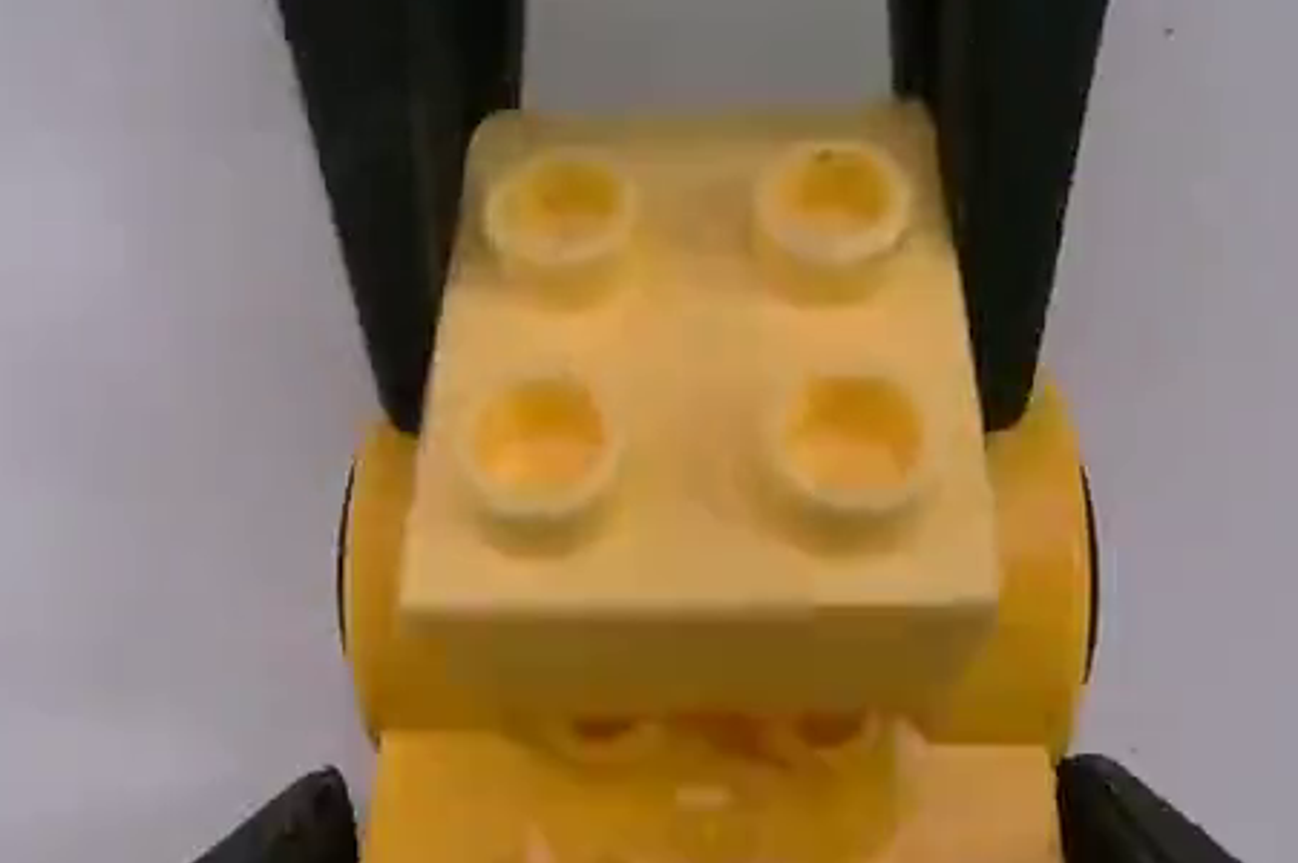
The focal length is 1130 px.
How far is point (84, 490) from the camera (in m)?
0.122
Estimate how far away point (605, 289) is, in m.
0.071
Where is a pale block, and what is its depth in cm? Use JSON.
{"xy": [697, 392], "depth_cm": 6.7}
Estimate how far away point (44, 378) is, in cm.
12.9
